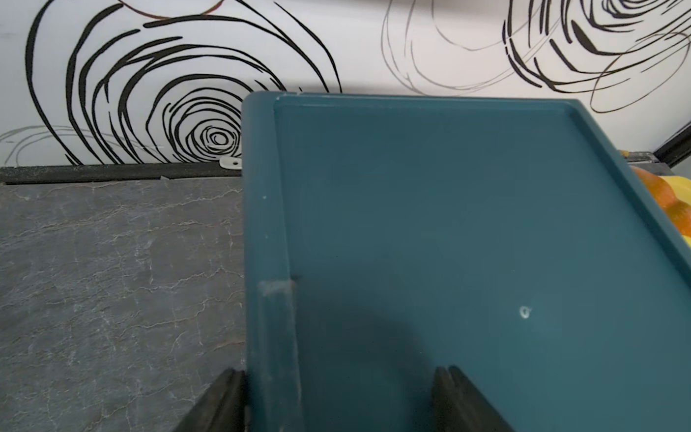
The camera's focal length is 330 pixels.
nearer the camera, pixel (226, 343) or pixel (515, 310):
Pixel (515, 310).
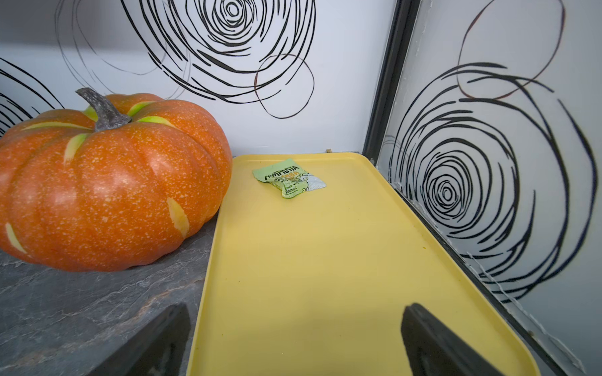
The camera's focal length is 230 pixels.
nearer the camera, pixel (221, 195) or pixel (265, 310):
Pixel (265, 310).
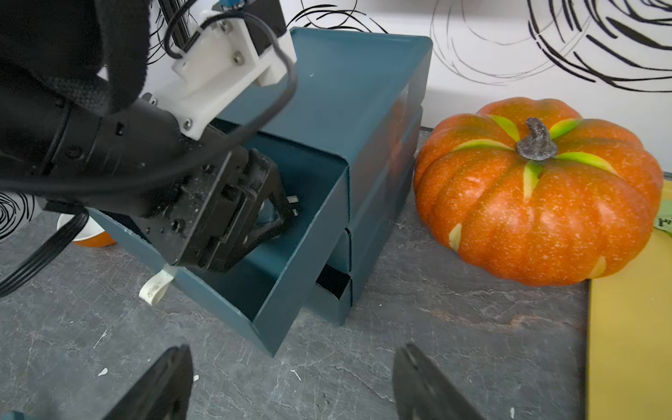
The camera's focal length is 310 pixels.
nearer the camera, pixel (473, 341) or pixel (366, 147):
Pixel (366, 147).
